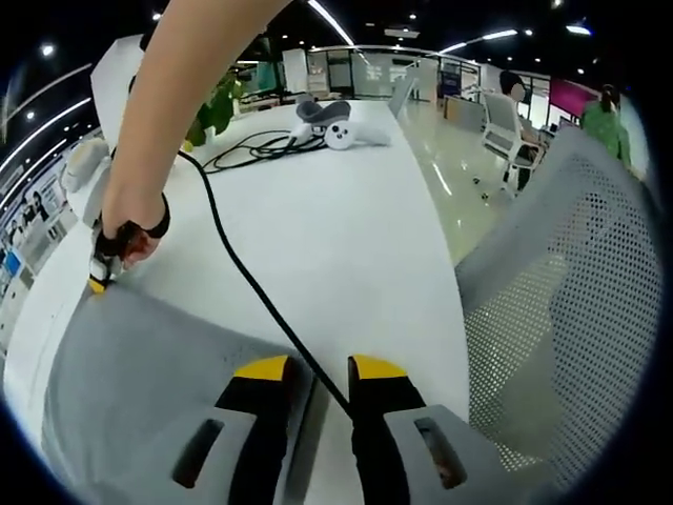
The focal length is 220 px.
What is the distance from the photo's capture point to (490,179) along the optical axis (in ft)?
6.694

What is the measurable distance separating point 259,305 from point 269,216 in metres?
0.128

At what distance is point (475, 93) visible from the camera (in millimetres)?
3548

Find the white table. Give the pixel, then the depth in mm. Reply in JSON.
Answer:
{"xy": [337, 231], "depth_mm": 232}

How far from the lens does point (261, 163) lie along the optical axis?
40.6cm

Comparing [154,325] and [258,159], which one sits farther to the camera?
[258,159]

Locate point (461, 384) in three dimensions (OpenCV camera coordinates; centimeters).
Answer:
(8.9, 8.7, 11.3)

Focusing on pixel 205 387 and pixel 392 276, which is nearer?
pixel 205 387

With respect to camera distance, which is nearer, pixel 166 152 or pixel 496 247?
pixel 166 152

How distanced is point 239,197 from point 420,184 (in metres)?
0.271

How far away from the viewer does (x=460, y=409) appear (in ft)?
0.330

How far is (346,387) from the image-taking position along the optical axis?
0.123 m

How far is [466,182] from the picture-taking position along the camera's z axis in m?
2.000

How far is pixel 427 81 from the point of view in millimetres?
4027

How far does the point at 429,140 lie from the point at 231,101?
140.35 inches

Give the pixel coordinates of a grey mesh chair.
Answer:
[568, 295]

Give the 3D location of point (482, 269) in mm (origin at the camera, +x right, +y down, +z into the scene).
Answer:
(134, 12, 164)

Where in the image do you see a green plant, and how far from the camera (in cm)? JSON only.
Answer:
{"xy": [217, 104], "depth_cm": 37.5}

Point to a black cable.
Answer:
(237, 263)

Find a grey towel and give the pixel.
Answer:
(137, 368)

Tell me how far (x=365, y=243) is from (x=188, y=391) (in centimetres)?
20.3

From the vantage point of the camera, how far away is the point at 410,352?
13.6cm
